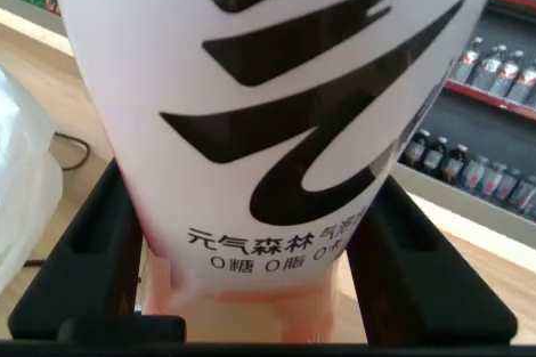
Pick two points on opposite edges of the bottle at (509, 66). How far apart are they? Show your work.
Physical span ≈ 18.7 cm
Opposite edges: (496, 95), (518, 50)
Span in pixels = √((518 - 496)² + (95 - 50)²) = 50 px
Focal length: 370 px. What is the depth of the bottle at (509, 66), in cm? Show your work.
Depth = focal length · physical span / span in pixels = 370 · 18.7 / 50 = 138.4 cm
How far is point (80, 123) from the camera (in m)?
0.596
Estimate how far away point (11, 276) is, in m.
0.265
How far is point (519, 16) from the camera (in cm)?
145.1
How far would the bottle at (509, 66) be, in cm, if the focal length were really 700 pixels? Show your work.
Depth = focal length · physical span / span in pixels = 700 · 18.7 / 50 = 261.8 cm
